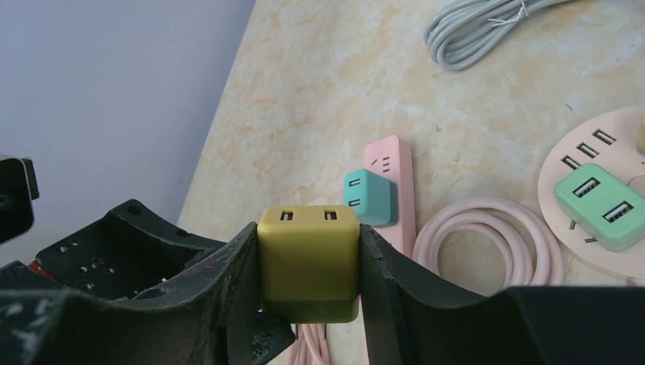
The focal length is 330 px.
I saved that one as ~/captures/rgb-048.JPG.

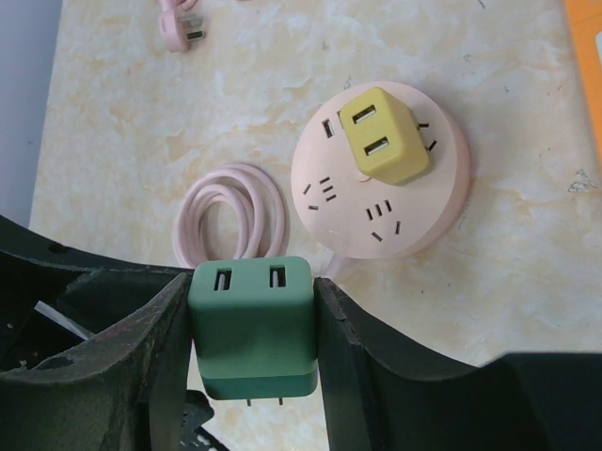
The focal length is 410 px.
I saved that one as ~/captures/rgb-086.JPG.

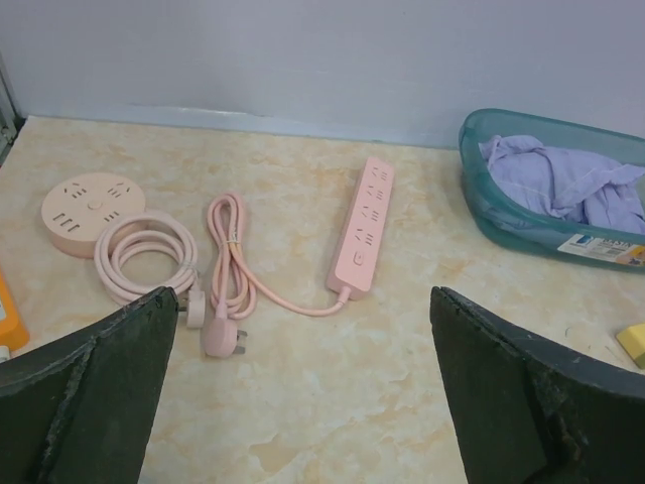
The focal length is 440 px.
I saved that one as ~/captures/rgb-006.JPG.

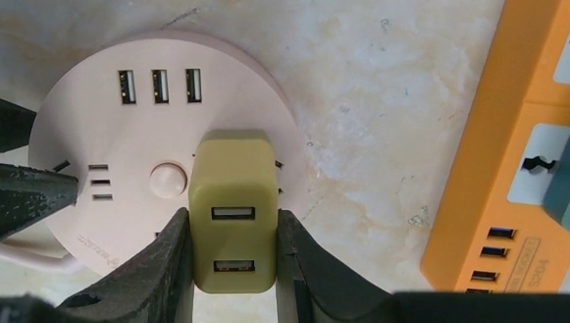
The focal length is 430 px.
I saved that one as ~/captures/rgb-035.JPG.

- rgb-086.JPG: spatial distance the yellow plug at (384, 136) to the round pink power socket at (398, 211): 56 mm
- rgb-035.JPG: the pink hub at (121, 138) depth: 154 mm
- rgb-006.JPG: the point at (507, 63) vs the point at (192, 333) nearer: The point at (192, 333)
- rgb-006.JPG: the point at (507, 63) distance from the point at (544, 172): 192 mm
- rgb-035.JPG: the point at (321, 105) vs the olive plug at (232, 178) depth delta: 69 mm
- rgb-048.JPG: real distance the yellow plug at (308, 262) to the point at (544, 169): 195 mm
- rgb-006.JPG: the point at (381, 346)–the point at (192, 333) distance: 195 mm
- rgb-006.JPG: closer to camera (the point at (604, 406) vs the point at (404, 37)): The point at (604, 406)
